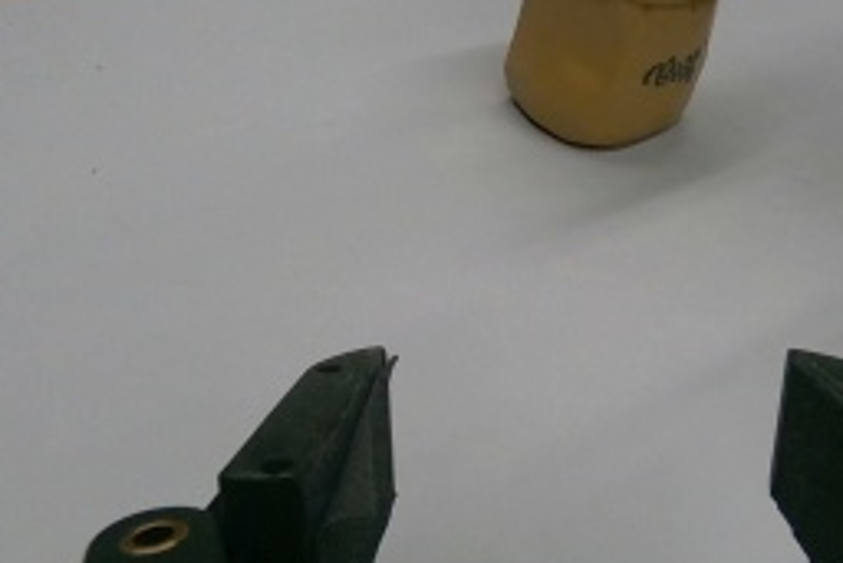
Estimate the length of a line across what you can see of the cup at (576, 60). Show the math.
True size ≈ 8.0 cm
Edges: (508, 60), (703, 60)
Size in the image = 703 − 508 = 195 px
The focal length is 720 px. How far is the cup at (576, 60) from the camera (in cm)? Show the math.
Distance = focal length × true size ÷ size in the image = 720 × 8.0 ÷ 195 = 29.5 cm
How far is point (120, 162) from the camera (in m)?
0.25
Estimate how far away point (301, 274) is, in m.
0.23
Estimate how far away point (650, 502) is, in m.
0.19
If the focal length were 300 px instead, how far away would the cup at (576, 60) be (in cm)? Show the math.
Distance = focal length × true size ÷ size in the image = 300 × 8.0 ÷ 195 = 12.3 cm
